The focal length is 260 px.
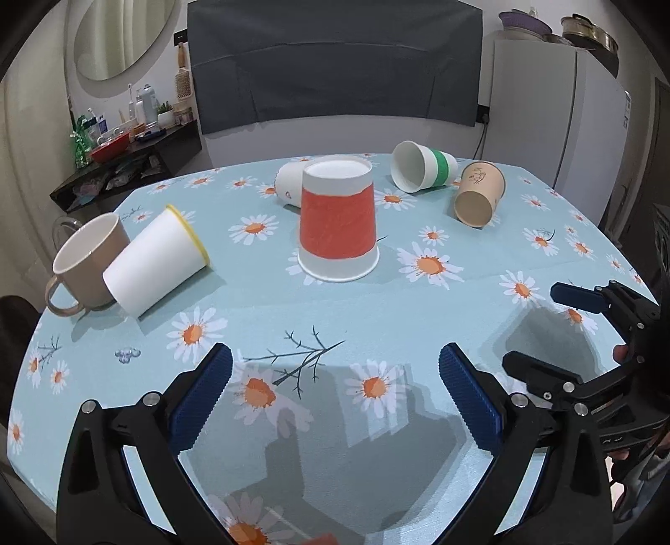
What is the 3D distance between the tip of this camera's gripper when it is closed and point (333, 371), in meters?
0.042

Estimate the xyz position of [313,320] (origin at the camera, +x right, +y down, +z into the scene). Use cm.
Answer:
(-1.6, 3.6, 19.1)

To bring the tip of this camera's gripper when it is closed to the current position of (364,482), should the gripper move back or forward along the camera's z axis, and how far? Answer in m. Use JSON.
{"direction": "back", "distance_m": 0.024}

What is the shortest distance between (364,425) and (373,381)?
0.031 meters

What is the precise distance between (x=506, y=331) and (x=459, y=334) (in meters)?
0.047

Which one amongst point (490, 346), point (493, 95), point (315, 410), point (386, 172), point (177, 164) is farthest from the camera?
point (493, 95)

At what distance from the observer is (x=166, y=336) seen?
17.6cm

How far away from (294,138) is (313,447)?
3.287 ft

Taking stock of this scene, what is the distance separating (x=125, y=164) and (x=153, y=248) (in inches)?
32.41

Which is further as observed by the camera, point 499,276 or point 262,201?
point 262,201

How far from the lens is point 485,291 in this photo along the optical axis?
20.8cm

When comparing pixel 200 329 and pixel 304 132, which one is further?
pixel 304 132

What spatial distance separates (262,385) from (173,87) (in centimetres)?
109.1

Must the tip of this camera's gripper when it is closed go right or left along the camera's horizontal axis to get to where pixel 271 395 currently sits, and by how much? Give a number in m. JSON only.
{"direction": "left", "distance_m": 0.039}

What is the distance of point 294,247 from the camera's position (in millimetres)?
257

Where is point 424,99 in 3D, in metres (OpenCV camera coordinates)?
(0.362, -0.694, 0.815)

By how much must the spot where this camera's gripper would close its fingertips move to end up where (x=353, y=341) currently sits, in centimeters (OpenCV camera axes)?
(1.4, 1.3, 4.7)

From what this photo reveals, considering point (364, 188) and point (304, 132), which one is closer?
point (364, 188)

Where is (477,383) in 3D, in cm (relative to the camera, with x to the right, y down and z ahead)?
(5.1, 3.9, 7.5)

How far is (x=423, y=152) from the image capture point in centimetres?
30.2

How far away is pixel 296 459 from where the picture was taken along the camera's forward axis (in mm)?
118

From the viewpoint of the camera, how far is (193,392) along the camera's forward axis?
72 millimetres

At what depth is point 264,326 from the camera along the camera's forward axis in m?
0.187

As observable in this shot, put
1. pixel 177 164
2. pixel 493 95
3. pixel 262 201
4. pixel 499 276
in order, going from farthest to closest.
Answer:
pixel 493 95 → pixel 177 164 → pixel 262 201 → pixel 499 276

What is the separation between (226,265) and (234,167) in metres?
0.310

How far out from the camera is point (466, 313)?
0.191m

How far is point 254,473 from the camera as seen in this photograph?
0.109 metres
